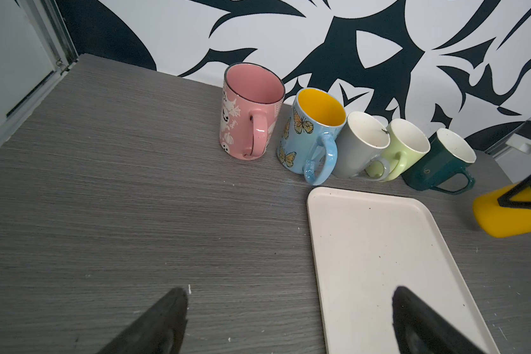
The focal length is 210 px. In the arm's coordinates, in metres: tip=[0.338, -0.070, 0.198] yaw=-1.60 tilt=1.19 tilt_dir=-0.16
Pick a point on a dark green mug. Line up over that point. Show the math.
Dark green mug: at (449, 156)
Going straight down, the gripper lands at: (233, 341)
Offset right in the picture ≈ 0.335 m
Offset up in the picture ≈ 0.258 m
Picture right, in the arm's axes = (cos(yaw), sin(yaw)) = (cos(-1.60), sin(-1.60)) = (-0.029, -1.000)
Picture up, in the arm's axes = (-sin(yaw), cos(yaw)) = (1.000, -0.029)
Move = offset right * picture right + offset up * picture up = 0.335 * (-0.029, -1.000) + 0.258 * (1.000, -0.029) = (0.248, -0.342) m
Goal = tip + move = (0.338, -0.070) + (0.248, -0.342) = (0.586, -0.412) m
Length of the move = sqrt(0.248^2 + (-0.342)^2) = 0.422 m
Lined up to begin with (within 0.02 m)? 0.422 >= 0.02, so no
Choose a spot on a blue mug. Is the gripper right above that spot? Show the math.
Blue mug: at (299, 161)
Going straight down, the gripper lands at: (233, 341)
Offset right in the picture ≈ 0.067 m
Offset up in the picture ≈ 0.227 m
Picture right, in the arm's axes = (cos(yaw), sin(yaw)) = (cos(-1.60), sin(-1.60)) = (-0.029, -1.000)
Picture up, in the arm's axes = (-sin(yaw), cos(yaw)) = (1.000, -0.029)
Move = offset right * picture right + offset up * picture up = 0.067 * (-0.029, -1.000) + 0.227 * (1.000, -0.029) = (0.225, -0.074) m
Goal = tip + move = (0.338, -0.070) + (0.225, -0.074) = (0.563, -0.144) m
Length of the move = sqrt(0.225^2 + (-0.074)^2) = 0.237 m
Lined up (within 0.02 m)? 0.237 >= 0.02, so no
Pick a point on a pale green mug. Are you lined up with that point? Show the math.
Pale green mug: at (396, 152)
Going straight down, the gripper lands at: (233, 341)
Offset right in the picture ≈ 0.234 m
Offset up in the picture ≈ 0.255 m
Picture right, in the arm's axes = (cos(yaw), sin(yaw)) = (cos(-1.60), sin(-1.60)) = (-0.029, -1.000)
Picture up, in the arm's axes = (-sin(yaw), cos(yaw)) = (1.000, -0.029)
Move = offset right * picture right + offset up * picture up = 0.234 * (-0.029, -1.000) + 0.255 * (1.000, -0.029) = (0.248, -0.241) m
Goal = tip + move = (0.338, -0.070) + (0.248, -0.241) = (0.586, -0.311) m
Length of the move = sqrt(0.248^2 + (-0.241)^2) = 0.346 m
Lined up (within 0.02 m)? 0.346 >= 0.02, so no
